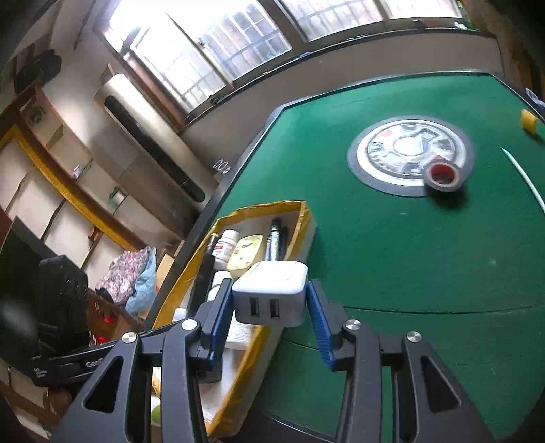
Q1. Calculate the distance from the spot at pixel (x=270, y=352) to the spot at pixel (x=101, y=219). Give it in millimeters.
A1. 1852

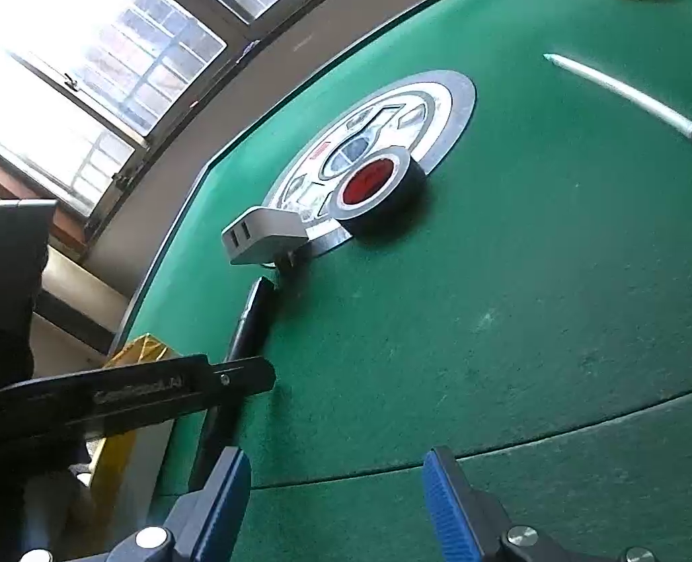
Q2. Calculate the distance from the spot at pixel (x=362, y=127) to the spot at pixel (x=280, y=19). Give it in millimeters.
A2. 1192

